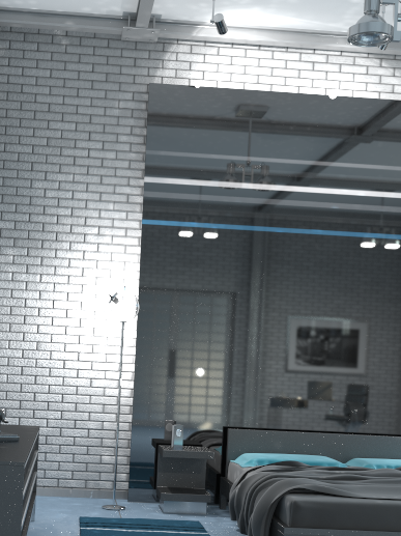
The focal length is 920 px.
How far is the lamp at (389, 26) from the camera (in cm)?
702.9
